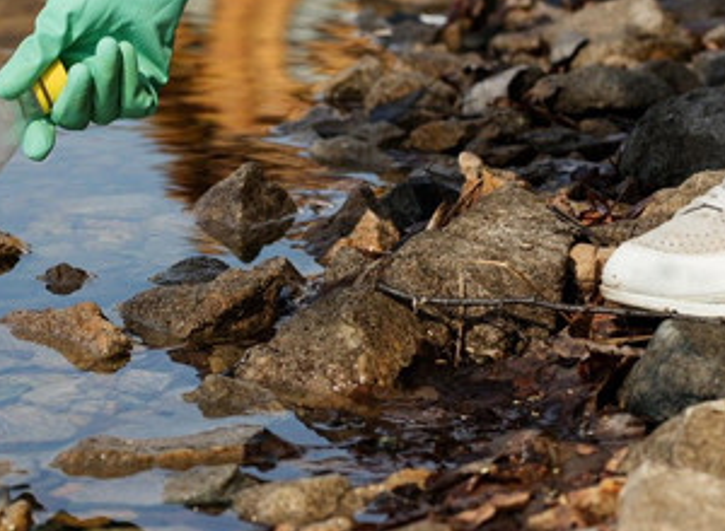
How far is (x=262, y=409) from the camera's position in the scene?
2.46 meters

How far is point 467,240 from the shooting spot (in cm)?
277

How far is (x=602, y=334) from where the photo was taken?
8.73 feet

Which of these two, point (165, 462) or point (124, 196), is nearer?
point (165, 462)

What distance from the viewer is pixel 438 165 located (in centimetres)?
350

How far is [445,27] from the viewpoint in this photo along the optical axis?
4.37 meters

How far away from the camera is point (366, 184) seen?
340 cm

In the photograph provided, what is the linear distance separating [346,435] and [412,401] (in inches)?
5.4

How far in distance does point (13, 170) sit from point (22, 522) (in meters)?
1.31

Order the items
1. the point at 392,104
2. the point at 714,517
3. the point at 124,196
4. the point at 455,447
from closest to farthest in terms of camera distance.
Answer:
the point at 714,517 → the point at 455,447 → the point at 124,196 → the point at 392,104

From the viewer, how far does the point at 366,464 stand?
229cm

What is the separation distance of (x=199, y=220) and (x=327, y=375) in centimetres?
72

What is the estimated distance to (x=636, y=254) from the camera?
103 inches

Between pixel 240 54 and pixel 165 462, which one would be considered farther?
pixel 240 54

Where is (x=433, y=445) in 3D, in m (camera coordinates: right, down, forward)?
(0.08, 0.20, 2.35)

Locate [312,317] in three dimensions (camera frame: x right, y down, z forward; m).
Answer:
(-0.06, 0.06, 2.56)

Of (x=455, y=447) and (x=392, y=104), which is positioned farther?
(x=392, y=104)

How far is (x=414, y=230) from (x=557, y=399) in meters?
0.69

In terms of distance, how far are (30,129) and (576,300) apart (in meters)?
0.75

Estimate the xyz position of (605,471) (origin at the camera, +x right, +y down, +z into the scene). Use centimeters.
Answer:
(25, 21, 220)

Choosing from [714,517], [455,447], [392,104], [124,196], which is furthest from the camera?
[392,104]

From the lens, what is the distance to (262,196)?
3.17 meters

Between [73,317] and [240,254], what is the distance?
16.5 inches
